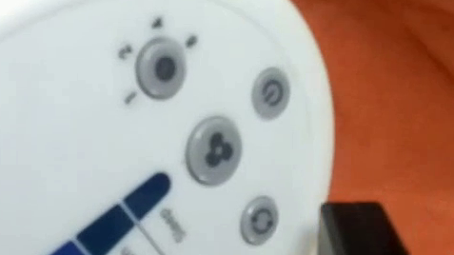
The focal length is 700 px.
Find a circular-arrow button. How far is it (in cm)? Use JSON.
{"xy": [259, 222], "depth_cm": 17.4}
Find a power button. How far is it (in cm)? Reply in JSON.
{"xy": [271, 92], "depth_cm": 16.7}
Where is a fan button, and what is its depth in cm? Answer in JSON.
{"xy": [214, 152], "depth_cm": 15.9}
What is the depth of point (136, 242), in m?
0.152
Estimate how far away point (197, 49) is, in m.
0.151
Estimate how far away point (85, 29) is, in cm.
13.4
